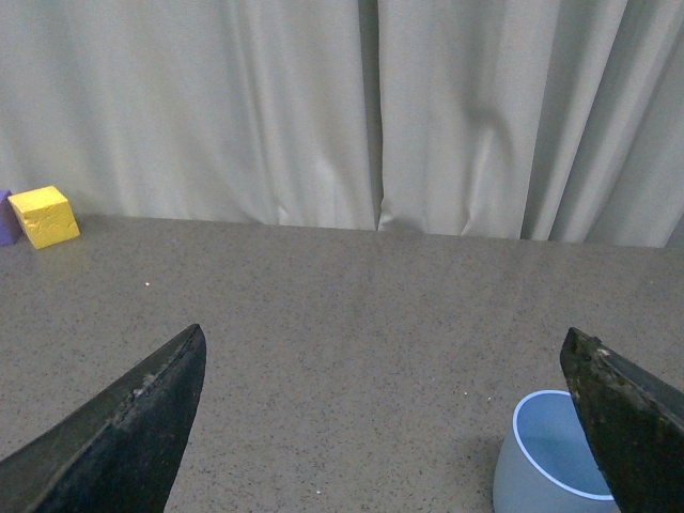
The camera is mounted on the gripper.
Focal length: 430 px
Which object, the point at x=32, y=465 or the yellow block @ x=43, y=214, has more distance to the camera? Probably the yellow block @ x=43, y=214.
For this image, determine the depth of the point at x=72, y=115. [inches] 23.2 inches from the camera.
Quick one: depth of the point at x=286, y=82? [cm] Roughly 56.4 centimeters from the viewpoint.
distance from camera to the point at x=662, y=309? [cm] Its depth is about 57.2 centimeters.
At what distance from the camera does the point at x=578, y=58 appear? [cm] That's 55.4 centimeters.
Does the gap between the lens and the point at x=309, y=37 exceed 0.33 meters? Yes
